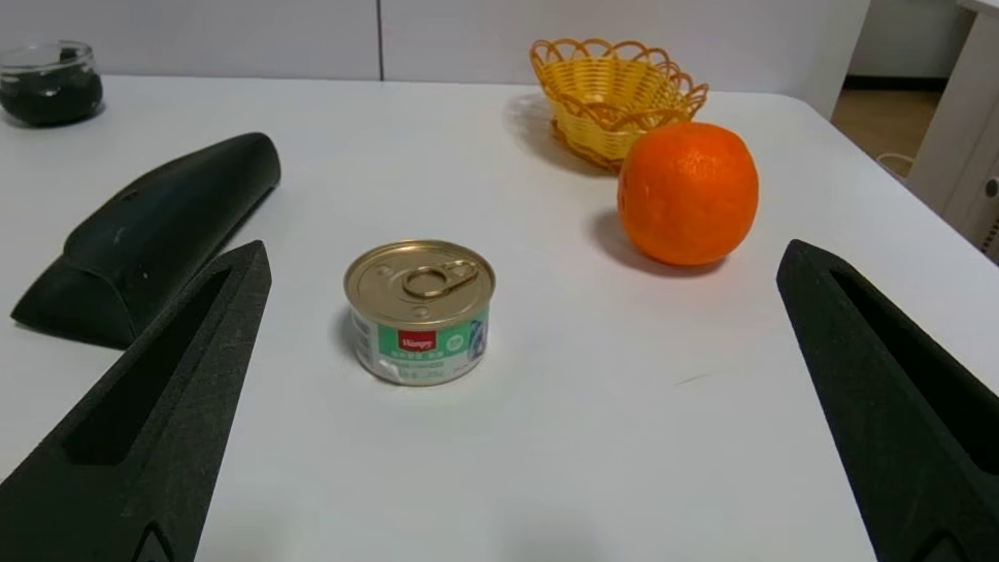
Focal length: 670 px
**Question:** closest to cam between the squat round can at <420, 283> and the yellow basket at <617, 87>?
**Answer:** squat round can

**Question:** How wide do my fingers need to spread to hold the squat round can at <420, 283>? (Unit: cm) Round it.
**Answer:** 6

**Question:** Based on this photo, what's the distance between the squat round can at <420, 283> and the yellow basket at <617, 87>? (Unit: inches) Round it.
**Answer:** 14

